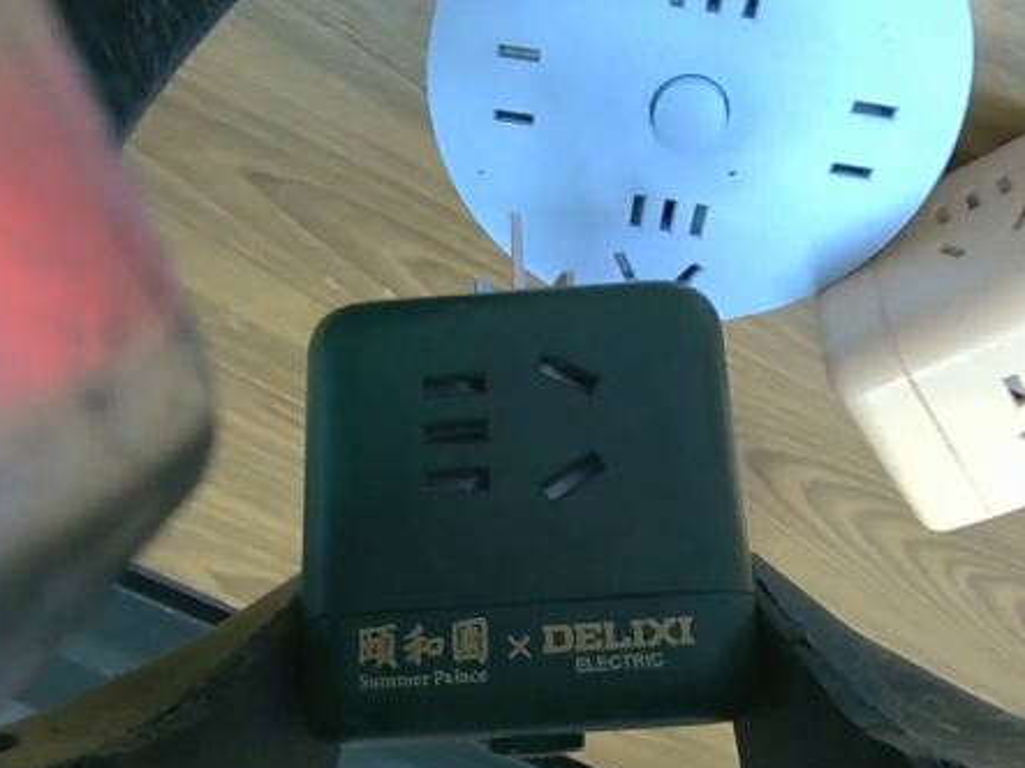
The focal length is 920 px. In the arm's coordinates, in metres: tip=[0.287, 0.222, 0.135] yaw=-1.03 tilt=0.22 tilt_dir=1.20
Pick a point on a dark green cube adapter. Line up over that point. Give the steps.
Dark green cube adapter: pixel (528, 565)
Where the gripper would land: (606, 254)
Error right in the image: about 0.004 m
Error up in the image: about 0.030 m, after correcting for the viewing angle (in raw pixels, the point is below the landing spot)
Image right, in the arm's axes = (cos(yaw), sin(yaw)) = (cos(-1.03), sin(-1.03)) = (0.515, -0.857)
Image up, in the arm's axes = (-sin(yaw), cos(yaw)) = (0.857, 0.515)
Move = error right * image right + error up * image up = 0.004 * (0.515, -0.857) + 0.030 * (0.857, 0.515) = (0.028, 0.012) m
Target = tip + move = (0.287, 0.222) + (0.028, 0.012) = (0.315, 0.234) m
Distance to move = sqrt(0.028^2 + 0.012^2) = 0.030 m
Already lined up (within 0.02 m)? 0.030 >= 0.02, so no
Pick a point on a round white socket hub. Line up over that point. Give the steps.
Round white socket hub: pixel (709, 86)
Where the gripper would land: (606, 254)
Error right in the image: about 0.022 m
Error up in the image: about 0.054 m
Image right, in the arm's axes = (cos(yaw), sin(yaw)) = (cos(-1.03), sin(-1.03)) = (0.515, -0.857)
Image up, in the arm's axes = (-sin(yaw), cos(yaw)) = (0.857, 0.515)
Move = error right * image right + error up * image up = 0.022 * (0.515, -0.857) + 0.054 * (0.857, 0.515) = (0.058, 0.009) m
Target = tip + move = (0.287, 0.222) + (0.058, 0.009) = (0.345, 0.231) m
Distance to move = sqrt(0.058^2 + 0.009^2) = 0.059 m
Already lined up (within 0.02 m)? 0.059 >= 0.02, so no
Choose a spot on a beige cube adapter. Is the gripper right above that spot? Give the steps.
Beige cube adapter: pixel (1007, 368)
Where the gripper would land: (606, 254)
Error right in the image: about 0.081 m
Error up in the image: about 0.012 m, after correcting for the viewing angle (in raw pixels, the point is below the landing spot)
Image right, in the arm's axes = (cos(yaw), sin(yaw)) = (cos(-1.03), sin(-1.03)) = (0.515, -0.857)
Image up, in the arm's axes = (-sin(yaw), cos(yaw)) = (0.857, 0.515)
Move = error right * image right + error up * image up = 0.081 * (0.515, -0.857) + 0.012 * (0.857, 0.515) = (0.052, -0.063) m
Target = tip + move = (0.287, 0.222) + (0.052, -0.063) = (0.339, 0.159) m
Distance to move = sqrt(0.052^2 + (-0.063)^2) = 0.082 m
Lined up (within 0.02 m)? 0.082 >= 0.02, so no
